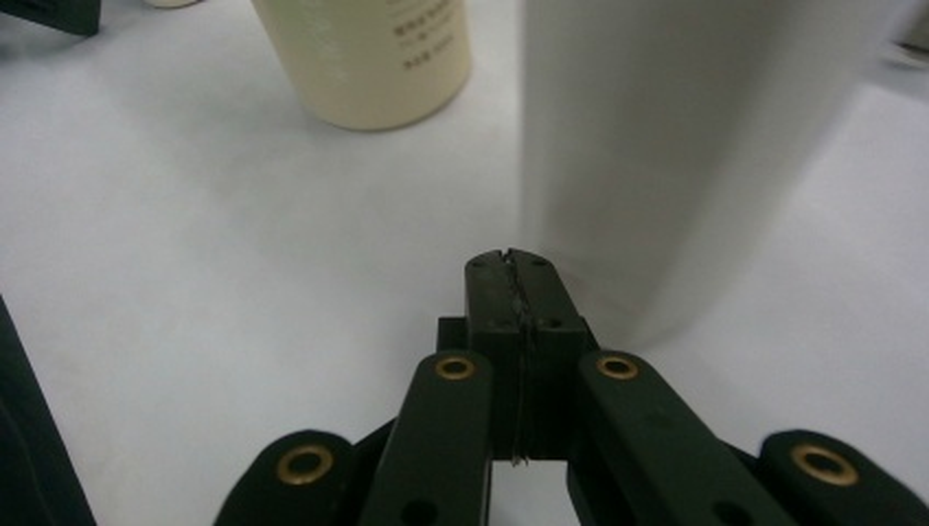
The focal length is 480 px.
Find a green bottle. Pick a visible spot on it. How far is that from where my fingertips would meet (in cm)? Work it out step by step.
Where the fingertips would meet: pixel (501, 290), depth ≈ 11.2 cm
Green bottle: pixel (373, 55), depth ≈ 16.4 cm
Ahead = object depth − fingertip depth = 16.4 − 11.2 = 5.2 cm
Right of the fingertips ≈ -4.0 cm
Down from the fingertips ≈ -7.8 cm
Straight-line distance = √(ahead² + right² + down²) = √(5.2² + (-4.0)² + (-7.8)²) = 10.2 cm
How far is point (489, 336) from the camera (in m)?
0.078
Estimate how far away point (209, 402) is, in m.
0.142
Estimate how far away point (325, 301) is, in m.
0.155
